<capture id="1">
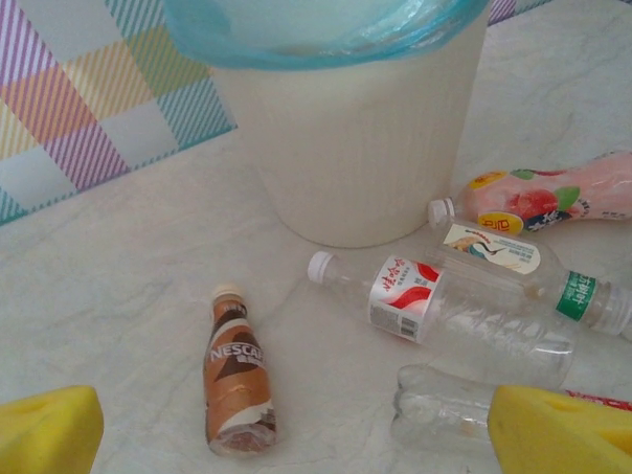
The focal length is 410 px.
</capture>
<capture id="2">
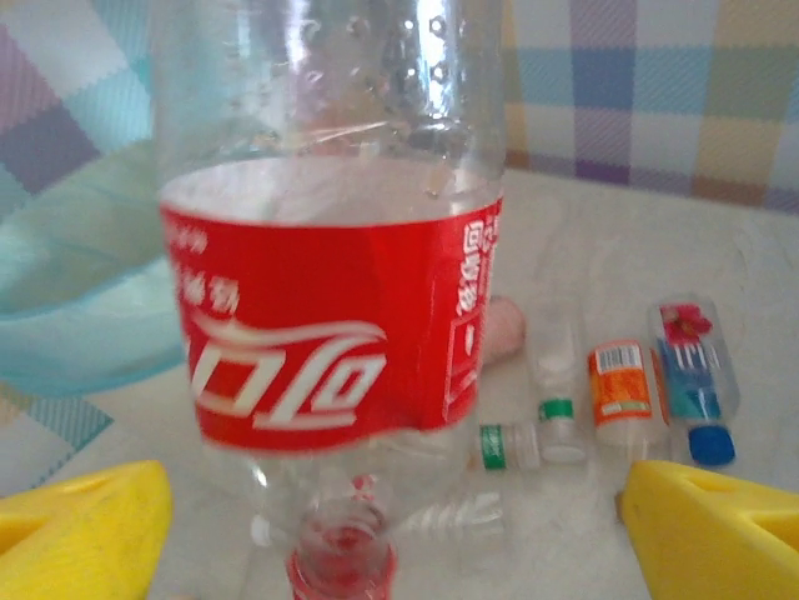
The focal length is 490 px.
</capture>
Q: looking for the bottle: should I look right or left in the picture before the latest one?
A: right
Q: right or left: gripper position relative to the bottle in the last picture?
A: left
